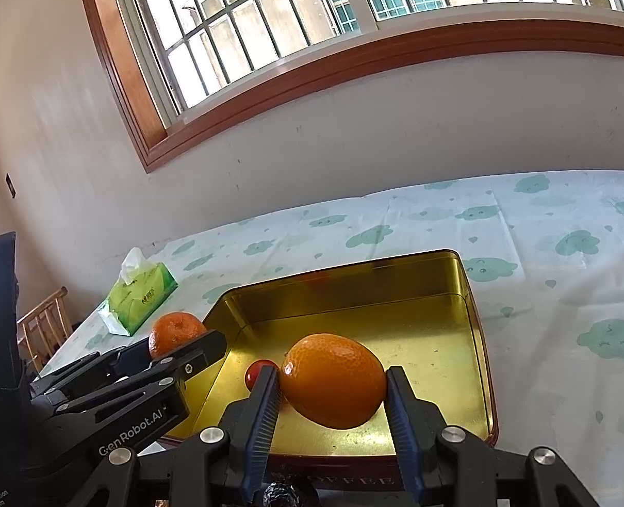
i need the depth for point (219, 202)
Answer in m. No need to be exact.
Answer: 0.89
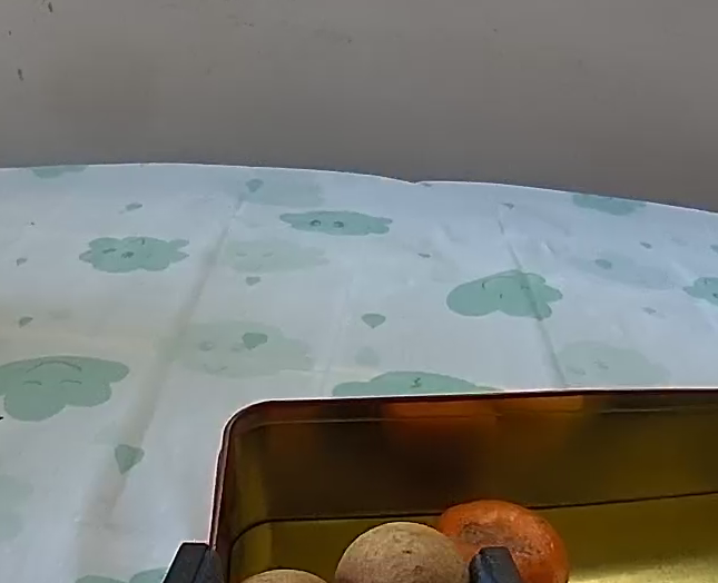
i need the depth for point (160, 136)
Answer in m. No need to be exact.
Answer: 0.62
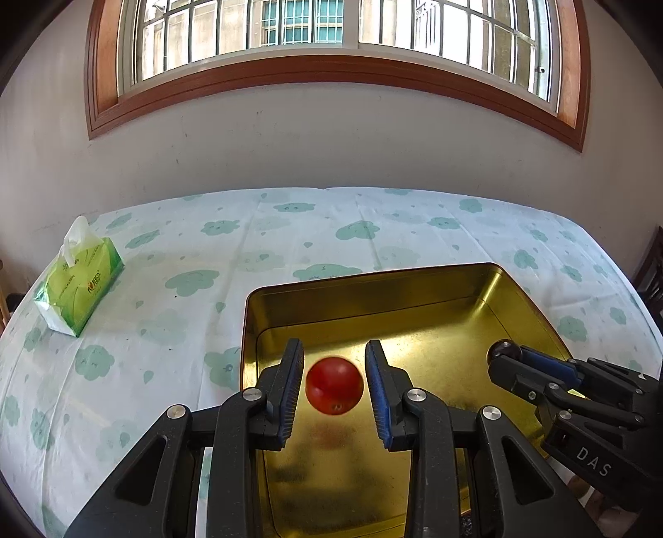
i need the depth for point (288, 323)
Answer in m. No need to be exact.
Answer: 0.21
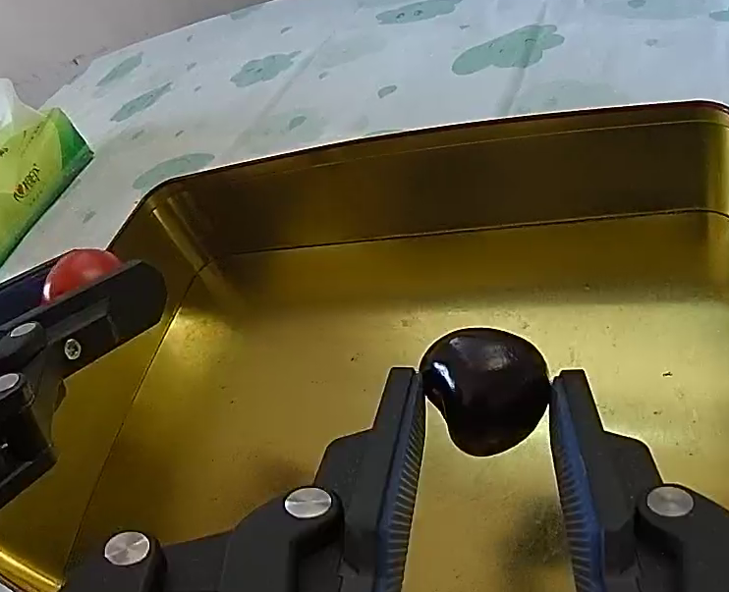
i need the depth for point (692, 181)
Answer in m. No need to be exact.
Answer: 0.18
